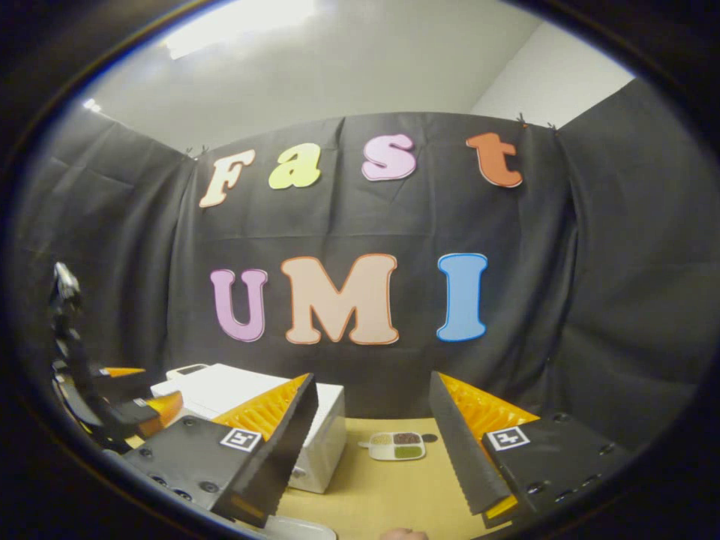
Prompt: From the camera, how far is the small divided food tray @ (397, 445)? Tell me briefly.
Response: Around 48.5 cm.

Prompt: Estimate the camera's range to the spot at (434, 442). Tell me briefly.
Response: 49.0 cm.

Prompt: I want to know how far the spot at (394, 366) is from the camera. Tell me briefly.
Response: Looks like 69.7 cm.

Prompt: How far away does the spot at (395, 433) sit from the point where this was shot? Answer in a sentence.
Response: The camera is 54.8 cm from the spot at (395, 433).

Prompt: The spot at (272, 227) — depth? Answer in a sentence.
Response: I'd say 82.0 cm.

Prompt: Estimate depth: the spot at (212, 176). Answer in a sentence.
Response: I'd estimate 94.2 cm.

